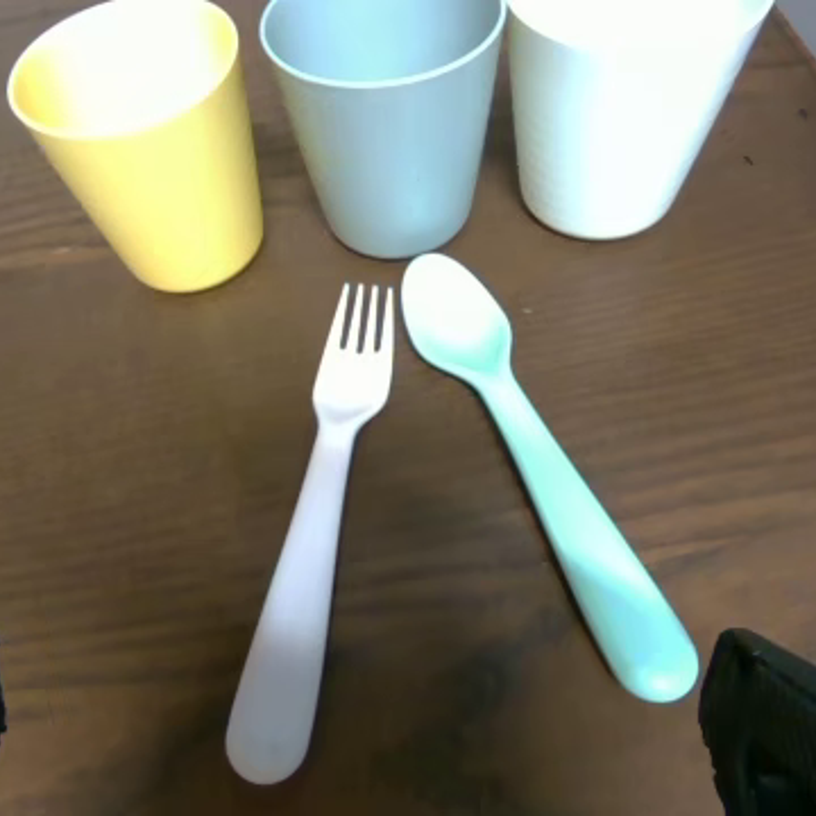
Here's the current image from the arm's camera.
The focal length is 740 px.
<question>Would shifting the grey cup seen at (384, 60) a little to the left in the picture bring it closer to the yellow cup seen at (125, 87) there?</question>
<answer>Yes.</answer>
<question>Suppose the picture is mirrored top-to-bottom. Is the yellow cup seen at (125, 87) then to the left or right of the grey cup seen at (384, 60)?</question>
<answer>Left.</answer>
